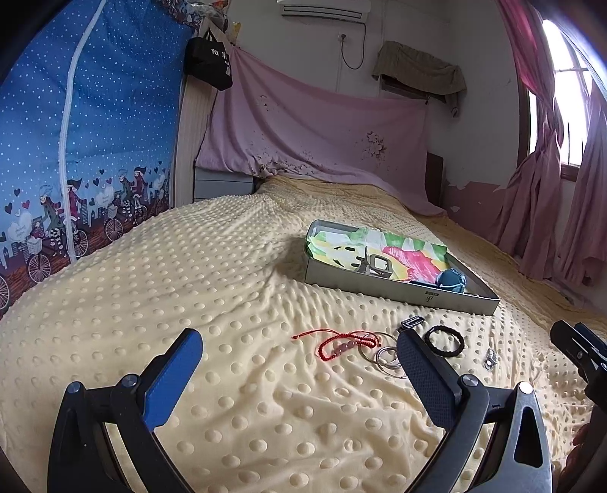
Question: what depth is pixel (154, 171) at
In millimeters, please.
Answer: around 872 mm

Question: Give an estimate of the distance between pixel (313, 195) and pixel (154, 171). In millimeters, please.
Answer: around 805 mm

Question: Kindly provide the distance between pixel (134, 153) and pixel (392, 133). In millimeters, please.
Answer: around 1765 mm

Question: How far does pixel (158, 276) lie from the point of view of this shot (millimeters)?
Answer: around 250 mm

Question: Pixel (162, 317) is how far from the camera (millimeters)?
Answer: around 189 mm

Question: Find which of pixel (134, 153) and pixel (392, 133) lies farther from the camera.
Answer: pixel (392, 133)

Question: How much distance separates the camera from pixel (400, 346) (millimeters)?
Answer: around 101 mm

